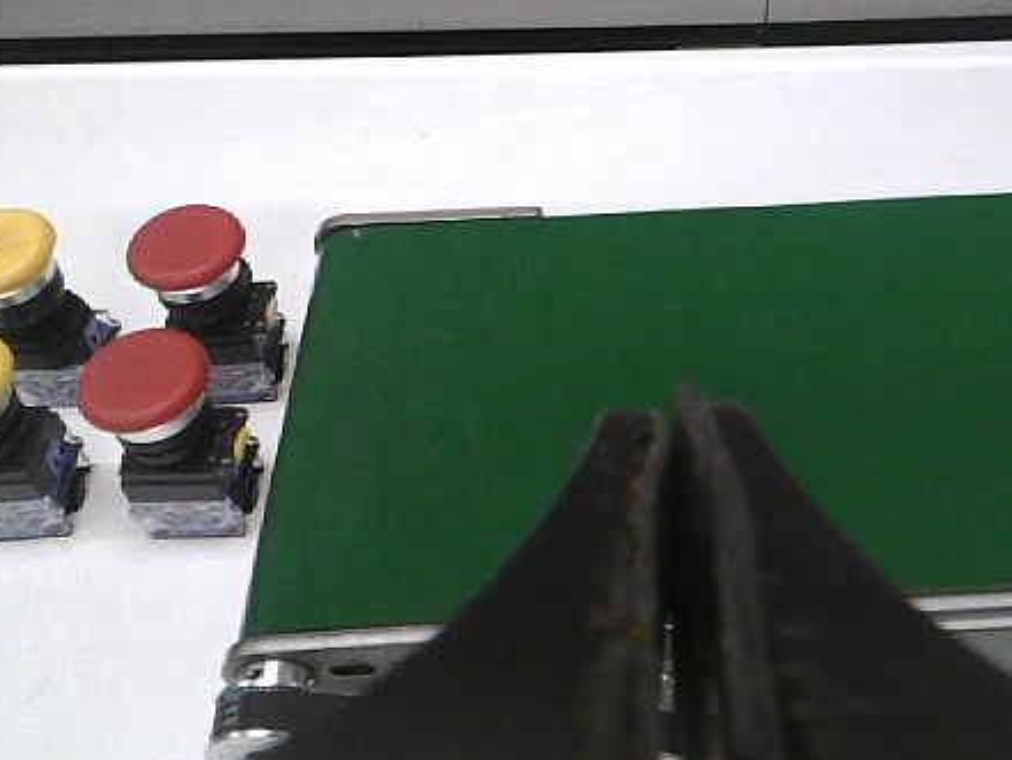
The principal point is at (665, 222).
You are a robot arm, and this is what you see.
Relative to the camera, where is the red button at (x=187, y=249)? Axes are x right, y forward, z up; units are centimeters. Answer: (-16.0, 37.8, -0.9)
